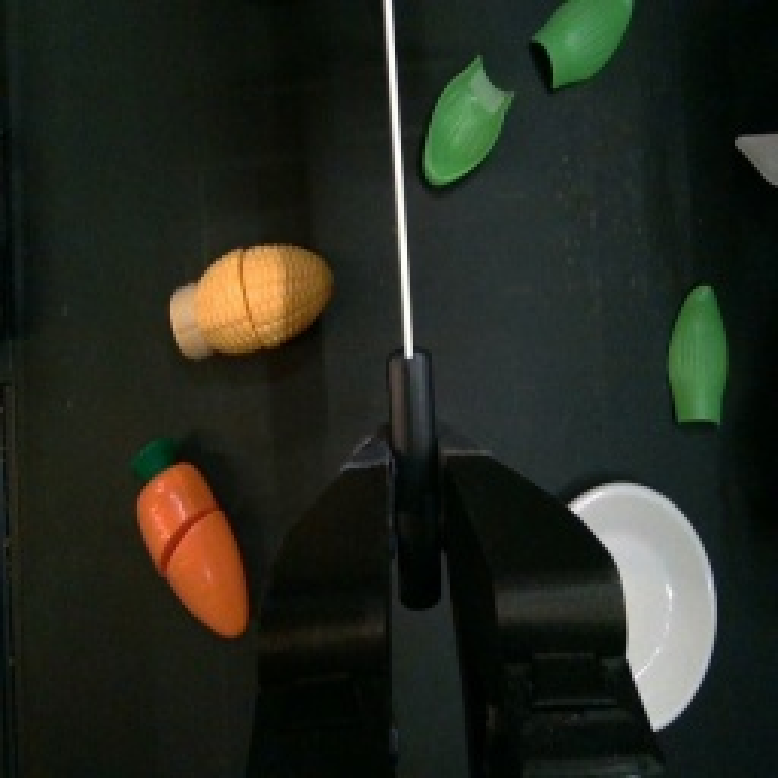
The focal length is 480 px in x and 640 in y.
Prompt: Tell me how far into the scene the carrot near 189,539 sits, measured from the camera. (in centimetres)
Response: Roughly 21.7 cm from the viewpoint.

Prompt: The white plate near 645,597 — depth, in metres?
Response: The white plate near 645,597 sits about 0.248 m away.

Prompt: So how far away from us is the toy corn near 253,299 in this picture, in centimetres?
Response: Roughly 21.7 cm.

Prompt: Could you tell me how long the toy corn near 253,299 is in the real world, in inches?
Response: I'd say 3.0 in.

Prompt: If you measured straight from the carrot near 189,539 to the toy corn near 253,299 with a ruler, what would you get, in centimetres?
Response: roughly 8.7 cm

